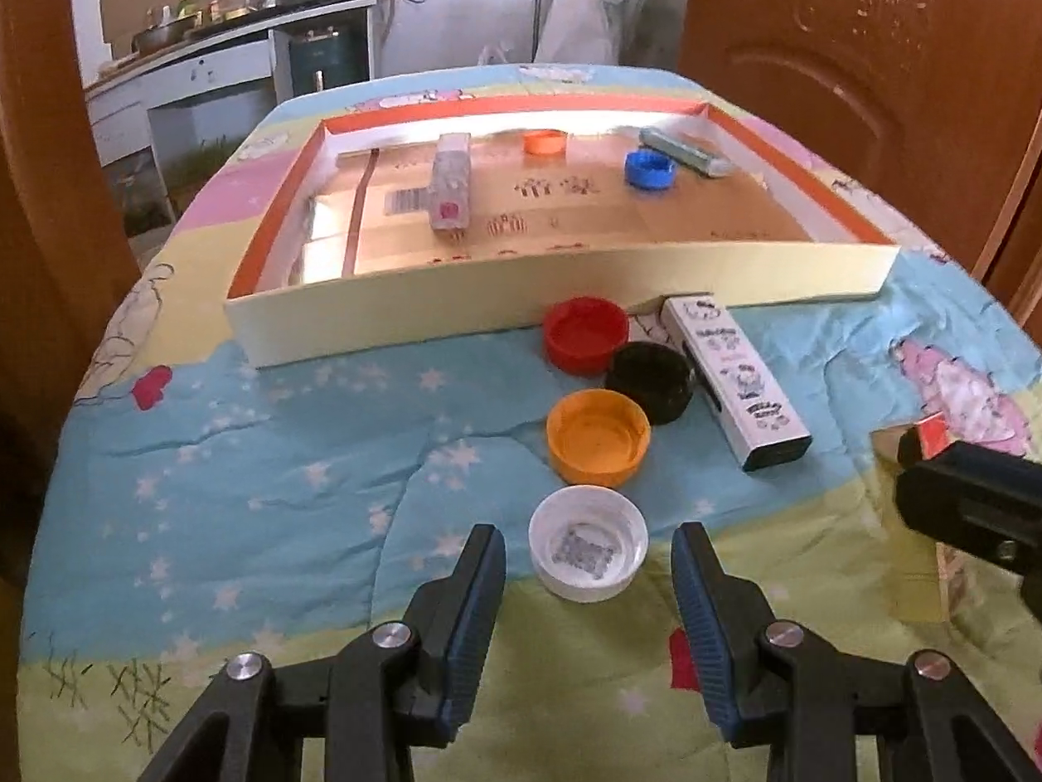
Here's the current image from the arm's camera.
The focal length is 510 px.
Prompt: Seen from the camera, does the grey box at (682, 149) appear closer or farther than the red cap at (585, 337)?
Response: Farther

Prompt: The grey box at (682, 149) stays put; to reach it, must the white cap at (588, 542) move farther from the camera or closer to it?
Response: Farther

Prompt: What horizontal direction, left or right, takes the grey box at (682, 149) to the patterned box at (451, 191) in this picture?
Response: Left

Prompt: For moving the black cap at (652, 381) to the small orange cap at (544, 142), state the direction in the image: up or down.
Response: Up

